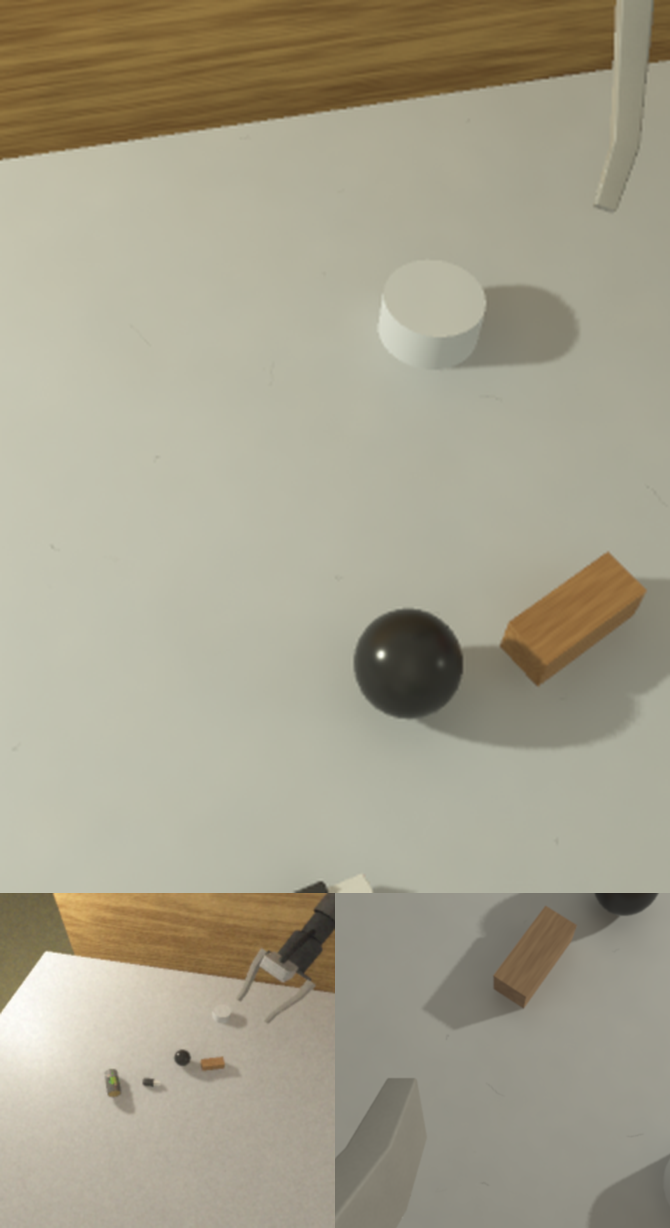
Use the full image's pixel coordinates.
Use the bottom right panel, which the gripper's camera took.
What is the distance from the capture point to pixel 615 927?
0.272 m

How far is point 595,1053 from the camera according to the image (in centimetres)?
25.3

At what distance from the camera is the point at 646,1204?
0.767 feet

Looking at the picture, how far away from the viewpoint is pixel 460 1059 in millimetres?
251

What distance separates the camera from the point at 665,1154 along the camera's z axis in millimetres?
240

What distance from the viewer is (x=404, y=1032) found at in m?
0.254

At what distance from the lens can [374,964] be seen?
263 mm

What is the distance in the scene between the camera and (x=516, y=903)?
0.274 m
